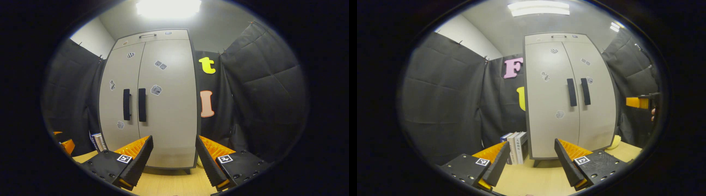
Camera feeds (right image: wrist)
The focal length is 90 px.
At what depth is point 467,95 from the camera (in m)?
0.792

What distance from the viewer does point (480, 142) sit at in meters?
0.821

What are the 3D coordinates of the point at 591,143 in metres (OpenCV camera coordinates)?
(0.299, 0.240, 0.294)

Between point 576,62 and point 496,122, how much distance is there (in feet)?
3.291

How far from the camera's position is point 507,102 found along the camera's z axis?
96.2cm

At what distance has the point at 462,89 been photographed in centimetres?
73.4

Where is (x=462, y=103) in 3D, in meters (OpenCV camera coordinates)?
(-0.707, 0.042, 0.713)

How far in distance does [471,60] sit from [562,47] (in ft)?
3.622

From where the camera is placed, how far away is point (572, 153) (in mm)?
82

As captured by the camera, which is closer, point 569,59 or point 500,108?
point 569,59

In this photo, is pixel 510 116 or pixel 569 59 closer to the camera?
pixel 569 59

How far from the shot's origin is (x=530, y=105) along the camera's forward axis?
14.51 inches

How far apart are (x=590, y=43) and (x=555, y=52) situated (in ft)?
0.945

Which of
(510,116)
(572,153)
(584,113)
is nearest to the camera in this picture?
(572,153)

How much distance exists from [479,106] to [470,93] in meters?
0.225

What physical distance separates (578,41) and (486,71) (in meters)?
1.097

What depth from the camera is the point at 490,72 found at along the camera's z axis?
1.019 m

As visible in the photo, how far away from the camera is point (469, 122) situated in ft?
2.464

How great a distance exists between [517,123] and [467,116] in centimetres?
57.6

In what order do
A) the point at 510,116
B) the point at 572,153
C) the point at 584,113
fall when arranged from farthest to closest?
the point at 510,116 → the point at 584,113 → the point at 572,153

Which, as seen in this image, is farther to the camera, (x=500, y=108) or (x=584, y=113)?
(x=500, y=108)

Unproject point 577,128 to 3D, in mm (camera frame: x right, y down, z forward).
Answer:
(205, 144, 320)

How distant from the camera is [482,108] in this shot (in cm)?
96.2
